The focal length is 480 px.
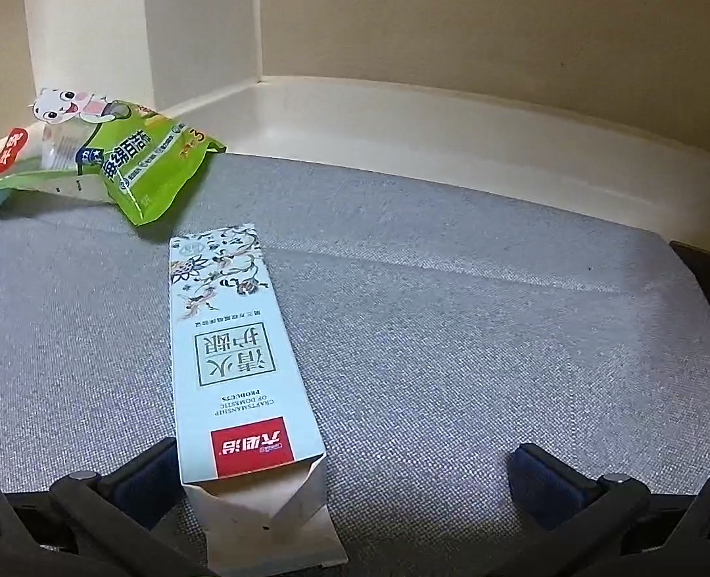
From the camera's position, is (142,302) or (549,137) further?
(549,137)

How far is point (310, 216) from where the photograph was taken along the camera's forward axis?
0.271 meters

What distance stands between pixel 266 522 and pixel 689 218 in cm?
39.5

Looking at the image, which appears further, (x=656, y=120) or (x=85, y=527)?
(x=656, y=120)

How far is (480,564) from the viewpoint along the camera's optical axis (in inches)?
4.55

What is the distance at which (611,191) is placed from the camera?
362mm

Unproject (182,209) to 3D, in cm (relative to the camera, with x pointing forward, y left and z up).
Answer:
(28.0, 10.3, 4.8)

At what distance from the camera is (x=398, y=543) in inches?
4.82

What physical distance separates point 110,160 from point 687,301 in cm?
31.1

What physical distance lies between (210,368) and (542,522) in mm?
106

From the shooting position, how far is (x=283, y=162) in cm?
31.0

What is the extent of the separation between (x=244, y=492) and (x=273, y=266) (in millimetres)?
139

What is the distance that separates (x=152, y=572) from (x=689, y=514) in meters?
0.089

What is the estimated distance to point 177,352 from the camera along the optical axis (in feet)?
0.498

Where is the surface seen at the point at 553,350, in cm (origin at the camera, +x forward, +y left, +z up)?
(18.9, -8.1, -2.4)

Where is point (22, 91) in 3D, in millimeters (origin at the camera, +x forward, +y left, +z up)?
(341, 293, 183)

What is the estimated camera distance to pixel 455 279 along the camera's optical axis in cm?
23.2

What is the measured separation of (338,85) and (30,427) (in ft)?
1.199

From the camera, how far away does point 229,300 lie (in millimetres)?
173

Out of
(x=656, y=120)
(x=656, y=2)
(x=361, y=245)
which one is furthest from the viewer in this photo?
(x=656, y=120)

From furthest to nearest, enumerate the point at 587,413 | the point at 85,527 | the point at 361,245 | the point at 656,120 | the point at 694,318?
1. the point at 656,120
2. the point at 361,245
3. the point at 694,318
4. the point at 587,413
5. the point at 85,527

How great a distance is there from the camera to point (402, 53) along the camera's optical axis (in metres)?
0.387

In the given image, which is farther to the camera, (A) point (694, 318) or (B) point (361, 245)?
(B) point (361, 245)
